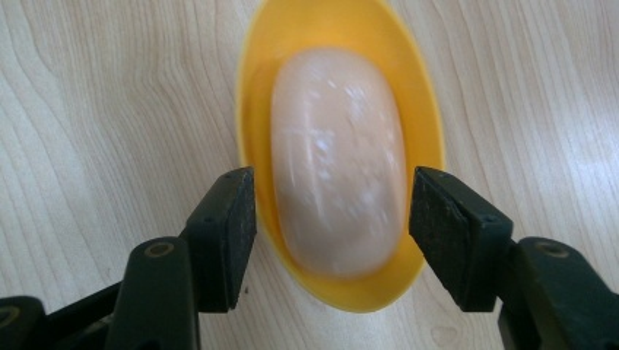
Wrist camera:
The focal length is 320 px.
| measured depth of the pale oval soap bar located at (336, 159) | 111 mm |
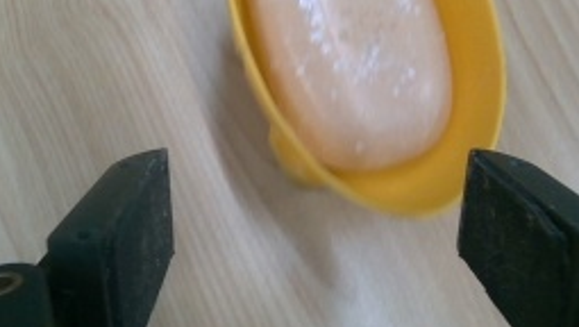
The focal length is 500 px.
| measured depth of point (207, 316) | 166 mm |
